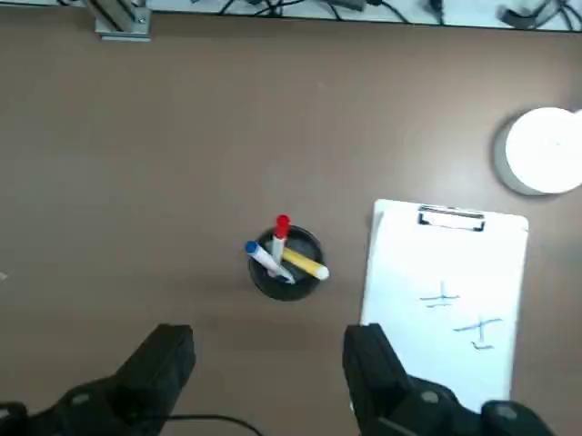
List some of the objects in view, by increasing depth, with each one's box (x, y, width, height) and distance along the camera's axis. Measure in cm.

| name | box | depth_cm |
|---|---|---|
| red-capped marker | [271, 214, 19, 50] | 38.7 |
| yellow marker | [282, 247, 47, 34] | 39.7 |
| black pen cup | [248, 225, 77, 77] | 46.7 |
| white cylindrical container | [494, 107, 88, 88] | 47.4 |
| white clipboard | [361, 200, 167, 211] | 50.3 |

